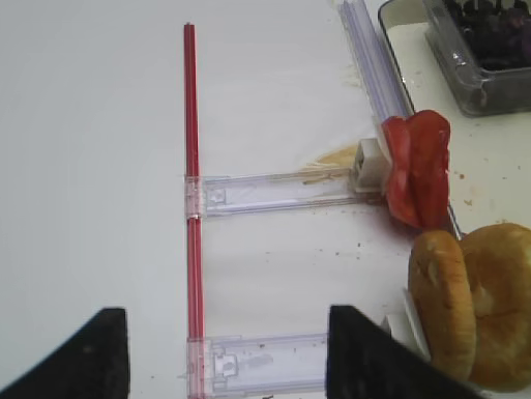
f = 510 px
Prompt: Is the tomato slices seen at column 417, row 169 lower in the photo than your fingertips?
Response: No.

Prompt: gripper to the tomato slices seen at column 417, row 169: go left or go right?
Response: I'm going with right.

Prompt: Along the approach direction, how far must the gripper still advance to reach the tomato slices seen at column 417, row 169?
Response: Something like 0.24 metres.

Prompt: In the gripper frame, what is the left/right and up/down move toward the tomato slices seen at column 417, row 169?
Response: It's 0.14 metres to the right and 0.02 metres down.

